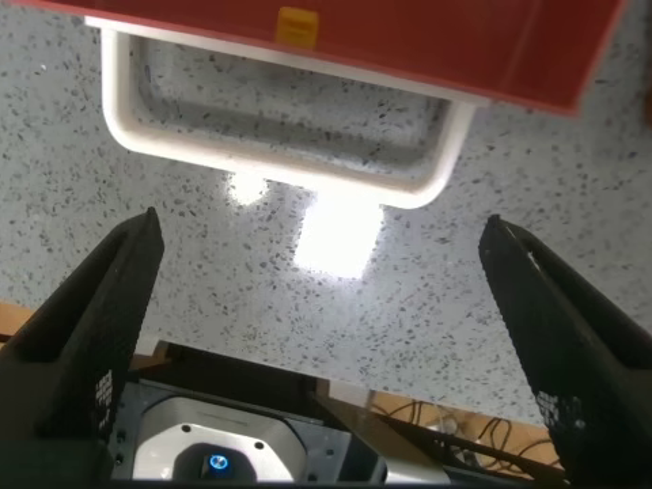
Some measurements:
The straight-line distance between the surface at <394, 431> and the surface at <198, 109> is 306 millimeters.
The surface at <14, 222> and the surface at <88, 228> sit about 45 millimeters from each other.
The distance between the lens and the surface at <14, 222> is 238 millimeters.
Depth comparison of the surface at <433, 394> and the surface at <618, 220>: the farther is the surface at <433, 394>.
